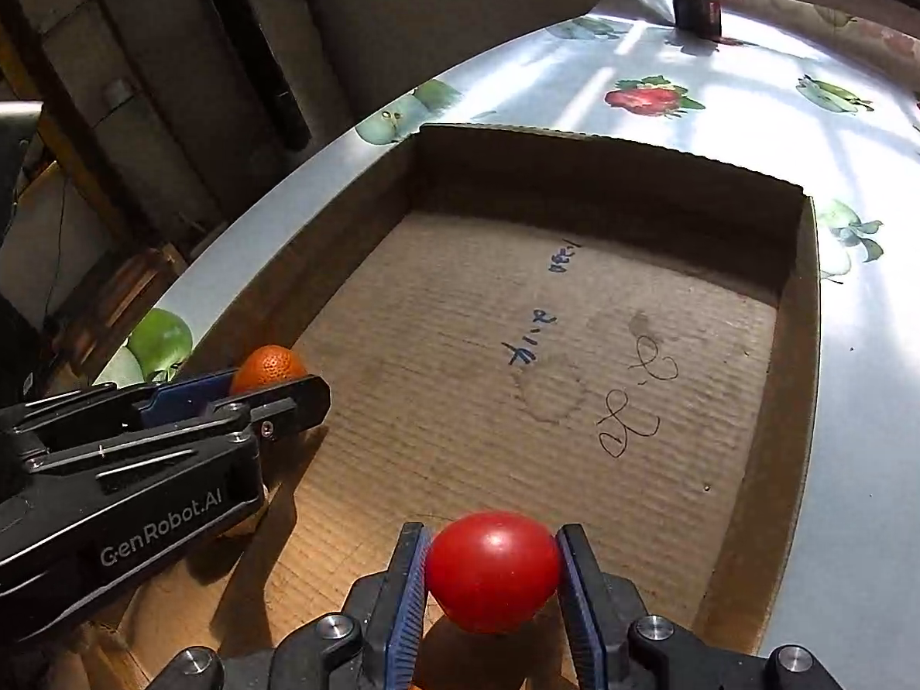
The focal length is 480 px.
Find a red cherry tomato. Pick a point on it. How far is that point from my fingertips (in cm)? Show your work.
Where the fingertips would meet: pixel (491, 543), depth ≈ 12.9 cm
Red cherry tomato: pixel (492, 568), depth ≈ 10.1 cm
Ahead = object depth − fingertip depth = 10.1 − 12.9 = -2.8 cm
Right of the fingertips ≈ 0.0 cm
Down from the fingertips ≈ -0.2 cm
Straight-line distance = √(ahead² + right² + down²) = √((-2.8)² + 0.0² + (-0.2)²) = 2.8 cm
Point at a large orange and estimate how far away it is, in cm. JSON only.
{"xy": [272, 365], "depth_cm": 15.6}
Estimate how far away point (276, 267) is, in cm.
18.7
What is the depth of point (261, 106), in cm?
137.1
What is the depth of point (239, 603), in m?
0.142
